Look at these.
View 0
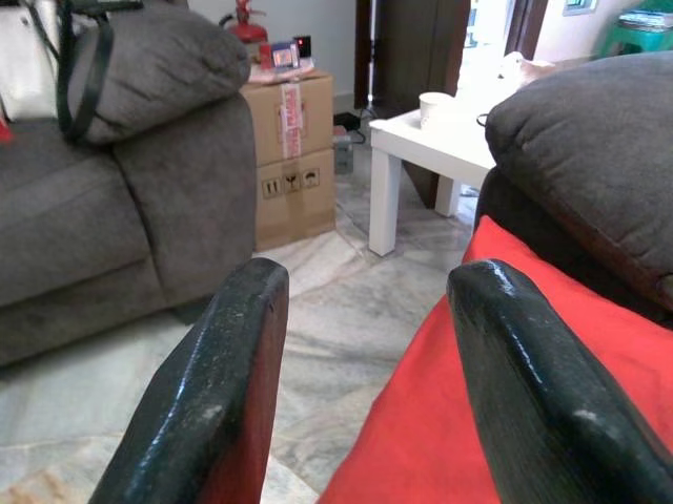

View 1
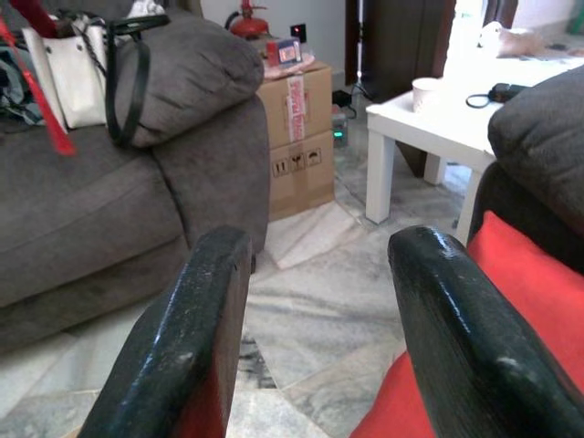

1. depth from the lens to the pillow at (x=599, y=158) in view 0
36.1 centimeters
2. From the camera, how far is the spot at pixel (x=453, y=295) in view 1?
6.7 centimeters
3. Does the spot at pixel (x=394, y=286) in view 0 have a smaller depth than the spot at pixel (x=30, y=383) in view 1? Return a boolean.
false
